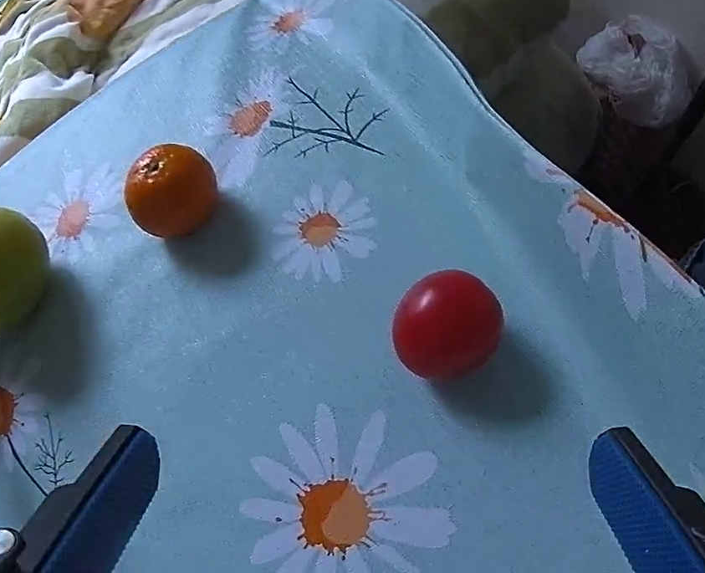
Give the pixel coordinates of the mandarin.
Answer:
[170,189]

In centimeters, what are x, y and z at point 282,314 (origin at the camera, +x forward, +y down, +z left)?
(17.8, 1.0, 2.4)

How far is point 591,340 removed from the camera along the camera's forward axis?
0.143 meters

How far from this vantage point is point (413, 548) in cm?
13.7

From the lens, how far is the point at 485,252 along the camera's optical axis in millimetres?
173

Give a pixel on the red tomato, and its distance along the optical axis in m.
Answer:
(447, 323), 0.141 m

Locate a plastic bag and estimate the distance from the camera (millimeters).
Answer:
[641, 68], 524 millimeters

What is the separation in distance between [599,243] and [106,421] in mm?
175

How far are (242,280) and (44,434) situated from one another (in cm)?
10.5

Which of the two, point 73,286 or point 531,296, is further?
point 73,286

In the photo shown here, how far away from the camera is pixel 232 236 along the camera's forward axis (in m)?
0.197

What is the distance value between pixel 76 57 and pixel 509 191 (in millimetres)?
676

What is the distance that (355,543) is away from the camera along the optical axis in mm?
141

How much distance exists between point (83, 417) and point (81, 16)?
2.256 ft

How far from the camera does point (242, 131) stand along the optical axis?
0.221 m

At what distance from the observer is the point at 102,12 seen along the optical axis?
2.028 ft

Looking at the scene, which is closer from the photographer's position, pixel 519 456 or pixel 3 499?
pixel 519 456

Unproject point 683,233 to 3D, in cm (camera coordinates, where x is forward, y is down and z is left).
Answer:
(58.8, -7.2, -44.6)

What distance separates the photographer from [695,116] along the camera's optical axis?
38.0 centimetres

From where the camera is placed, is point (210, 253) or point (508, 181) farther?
point (210, 253)
